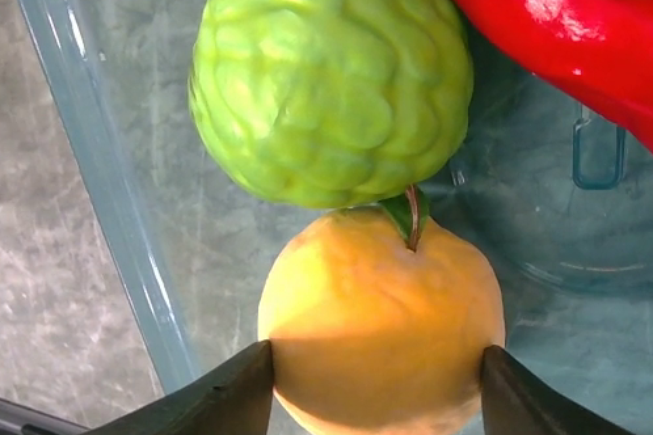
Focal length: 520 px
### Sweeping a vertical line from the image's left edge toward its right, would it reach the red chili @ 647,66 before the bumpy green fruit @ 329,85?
no

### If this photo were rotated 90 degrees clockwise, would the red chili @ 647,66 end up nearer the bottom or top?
bottom

